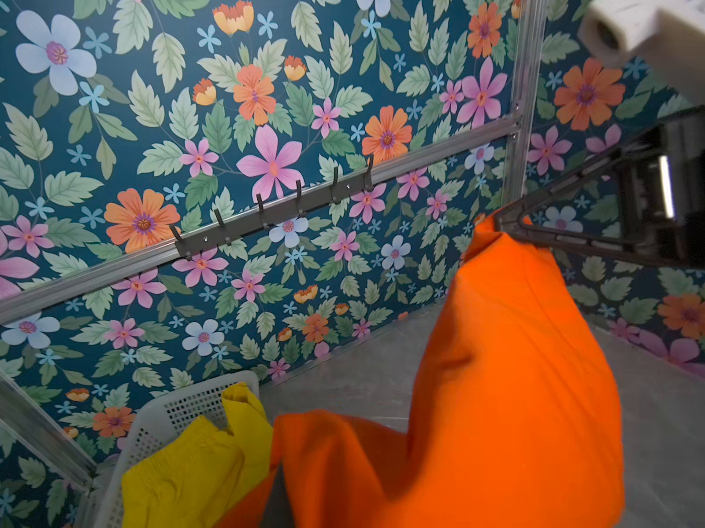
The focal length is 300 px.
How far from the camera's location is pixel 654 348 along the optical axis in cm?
72.4

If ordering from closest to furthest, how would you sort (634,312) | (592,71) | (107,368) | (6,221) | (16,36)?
(16,36)
(6,221)
(107,368)
(592,71)
(634,312)

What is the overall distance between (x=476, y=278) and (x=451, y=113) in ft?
2.08

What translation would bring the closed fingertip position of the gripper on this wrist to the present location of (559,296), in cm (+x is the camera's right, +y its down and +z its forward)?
(12.4, -3.5, 8.4)

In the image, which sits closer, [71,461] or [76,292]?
[76,292]

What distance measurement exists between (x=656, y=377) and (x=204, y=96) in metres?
0.93

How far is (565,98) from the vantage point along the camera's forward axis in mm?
692

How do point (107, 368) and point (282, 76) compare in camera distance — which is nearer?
point (282, 76)

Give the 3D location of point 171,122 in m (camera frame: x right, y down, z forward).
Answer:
(-0.295, -0.216, 0.443)

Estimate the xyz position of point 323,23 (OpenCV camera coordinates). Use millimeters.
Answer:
(-52, -381, 499)

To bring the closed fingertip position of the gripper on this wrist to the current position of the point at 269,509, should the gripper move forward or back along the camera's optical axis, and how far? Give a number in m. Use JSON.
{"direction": "back", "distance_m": 0.030}

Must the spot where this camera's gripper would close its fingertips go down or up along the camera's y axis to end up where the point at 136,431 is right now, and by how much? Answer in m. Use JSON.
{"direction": "down", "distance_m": 0.262}

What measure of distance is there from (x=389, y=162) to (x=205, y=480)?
2.218 feet

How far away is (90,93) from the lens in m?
0.38

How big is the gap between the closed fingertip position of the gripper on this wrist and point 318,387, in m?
0.64

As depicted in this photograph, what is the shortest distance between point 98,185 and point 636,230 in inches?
24.31

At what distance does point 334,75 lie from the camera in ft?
1.77

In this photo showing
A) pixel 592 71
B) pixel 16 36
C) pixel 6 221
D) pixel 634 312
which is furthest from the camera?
pixel 634 312

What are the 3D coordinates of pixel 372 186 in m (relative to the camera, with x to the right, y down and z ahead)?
(0.035, -0.152, 0.632)

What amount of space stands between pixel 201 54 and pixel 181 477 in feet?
2.20

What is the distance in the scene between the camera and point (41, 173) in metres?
0.39

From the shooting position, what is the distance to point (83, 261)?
45.4 cm

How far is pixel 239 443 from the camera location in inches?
21.20

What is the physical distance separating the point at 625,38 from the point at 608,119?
0.60 meters

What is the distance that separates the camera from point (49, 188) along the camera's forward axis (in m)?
0.40

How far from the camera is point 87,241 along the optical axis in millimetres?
447

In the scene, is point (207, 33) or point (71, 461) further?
point (71, 461)
